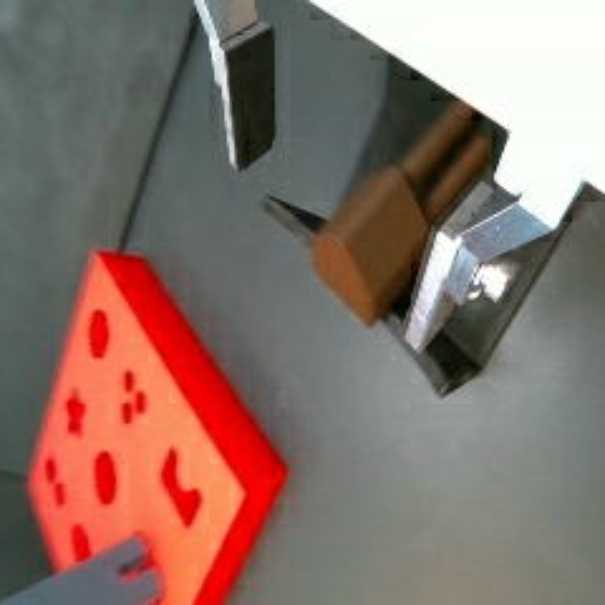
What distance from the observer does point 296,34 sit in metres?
0.302

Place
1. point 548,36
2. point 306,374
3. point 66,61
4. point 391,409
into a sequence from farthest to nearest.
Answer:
1. point 66,61
2. point 306,374
3. point 391,409
4. point 548,36

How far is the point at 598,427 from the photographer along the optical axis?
19.2 cm

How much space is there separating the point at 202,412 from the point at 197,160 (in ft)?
0.574

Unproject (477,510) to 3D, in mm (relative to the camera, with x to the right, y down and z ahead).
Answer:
(99, 89, 222)

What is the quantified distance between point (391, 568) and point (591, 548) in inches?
4.28

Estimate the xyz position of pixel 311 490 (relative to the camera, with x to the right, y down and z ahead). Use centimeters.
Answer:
(0.6, 10.2, 28.4)

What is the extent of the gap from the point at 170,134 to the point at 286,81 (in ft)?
0.458

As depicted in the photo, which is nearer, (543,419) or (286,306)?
(543,419)

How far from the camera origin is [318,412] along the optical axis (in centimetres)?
28.2

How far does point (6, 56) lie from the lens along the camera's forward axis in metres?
0.348

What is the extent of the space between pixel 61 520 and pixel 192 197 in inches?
10.73

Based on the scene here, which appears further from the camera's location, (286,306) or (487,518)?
(286,306)

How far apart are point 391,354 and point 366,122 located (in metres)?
0.118

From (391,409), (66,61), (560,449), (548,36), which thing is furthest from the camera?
(66,61)

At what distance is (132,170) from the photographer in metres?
0.394

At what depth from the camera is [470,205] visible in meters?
0.102

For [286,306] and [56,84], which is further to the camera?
[56,84]

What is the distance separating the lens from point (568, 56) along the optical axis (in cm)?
6.1

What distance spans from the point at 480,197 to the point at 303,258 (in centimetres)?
19.7

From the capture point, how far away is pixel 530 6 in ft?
0.202

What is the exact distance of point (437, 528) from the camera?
0.768 ft

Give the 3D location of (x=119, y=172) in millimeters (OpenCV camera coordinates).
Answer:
(-183, -98, 394)
